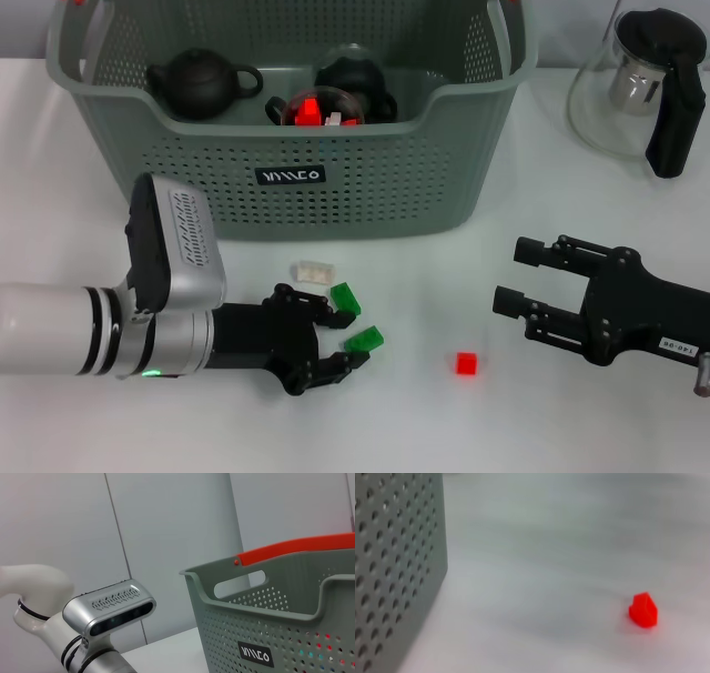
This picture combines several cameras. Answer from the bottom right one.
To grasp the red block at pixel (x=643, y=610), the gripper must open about 0.7 in.
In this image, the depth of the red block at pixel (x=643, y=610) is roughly 9.5 in.
